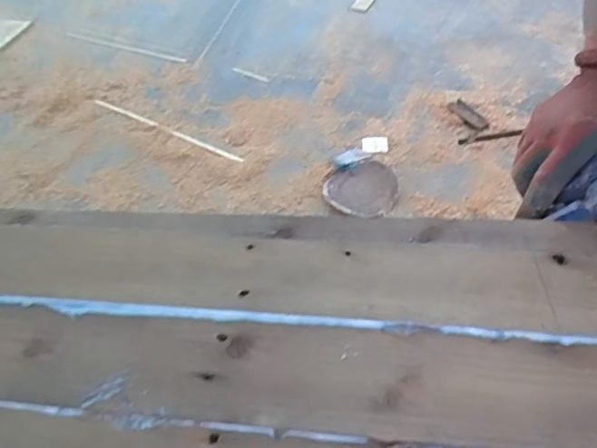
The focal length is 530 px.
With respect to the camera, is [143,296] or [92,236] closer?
[143,296]

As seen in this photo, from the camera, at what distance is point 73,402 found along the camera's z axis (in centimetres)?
37.3

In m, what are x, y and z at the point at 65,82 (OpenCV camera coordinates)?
(-0.741, -0.452, 1.692)

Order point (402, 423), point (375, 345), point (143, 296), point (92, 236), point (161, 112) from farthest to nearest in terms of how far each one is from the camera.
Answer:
point (161, 112) → point (92, 236) → point (143, 296) → point (375, 345) → point (402, 423)

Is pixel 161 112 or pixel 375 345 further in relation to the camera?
pixel 161 112

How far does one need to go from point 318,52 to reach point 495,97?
52.9cm

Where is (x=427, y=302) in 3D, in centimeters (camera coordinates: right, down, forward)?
(9.7, 5.9, 39.9)

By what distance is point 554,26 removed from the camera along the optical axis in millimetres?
1543

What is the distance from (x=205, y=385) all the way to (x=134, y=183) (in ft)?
3.296

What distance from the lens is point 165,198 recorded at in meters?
1.247

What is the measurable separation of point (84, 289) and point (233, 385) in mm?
159

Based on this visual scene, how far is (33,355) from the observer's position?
15.83 inches

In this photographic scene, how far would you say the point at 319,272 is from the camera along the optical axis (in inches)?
16.87

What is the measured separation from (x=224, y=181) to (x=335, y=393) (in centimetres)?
95.4

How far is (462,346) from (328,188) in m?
0.857

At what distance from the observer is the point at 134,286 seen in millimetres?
434

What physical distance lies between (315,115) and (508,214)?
1.794ft

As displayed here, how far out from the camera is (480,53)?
1.509 meters

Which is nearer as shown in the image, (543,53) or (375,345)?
(375,345)

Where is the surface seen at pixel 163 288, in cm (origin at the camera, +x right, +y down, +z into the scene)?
(-10.9, 5.3, 43.1)

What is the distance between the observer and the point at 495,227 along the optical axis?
44.6cm

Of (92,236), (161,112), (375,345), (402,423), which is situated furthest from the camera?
(161,112)

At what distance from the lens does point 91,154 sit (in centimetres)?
140.4
